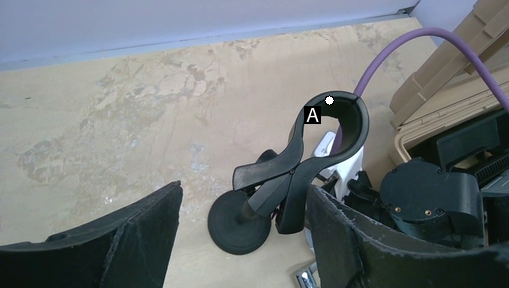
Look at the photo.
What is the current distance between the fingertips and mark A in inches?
Measured at the fingertips, my distance to mark A is 3.0 in.
